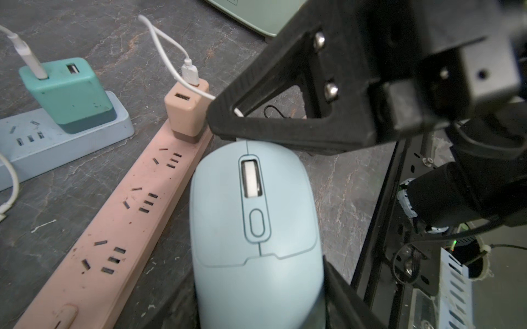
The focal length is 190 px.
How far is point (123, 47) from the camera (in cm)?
26.9
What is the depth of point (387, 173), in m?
0.287
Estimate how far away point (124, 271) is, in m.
0.129
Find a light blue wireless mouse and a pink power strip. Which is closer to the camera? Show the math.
Light blue wireless mouse: pixel (255, 237), depth ≈ 6.8 cm
Pink power strip: pixel (81, 298), depth ≈ 11.7 cm
Depths: 6.8 < 11.7
Closer to the camera: light blue wireless mouse
